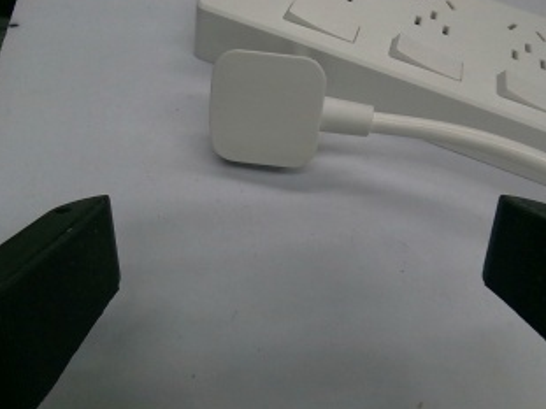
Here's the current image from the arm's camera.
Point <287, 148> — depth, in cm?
Looks like 13.0 centimetres.
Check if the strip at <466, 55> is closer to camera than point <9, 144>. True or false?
False
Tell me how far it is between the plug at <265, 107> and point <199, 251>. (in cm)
They're about 5.1 centimetres apart.
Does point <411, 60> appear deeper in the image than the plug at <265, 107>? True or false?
True
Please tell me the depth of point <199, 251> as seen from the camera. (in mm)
It's about 121 millimetres away.
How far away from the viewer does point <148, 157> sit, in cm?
13.8 centimetres, roughly.
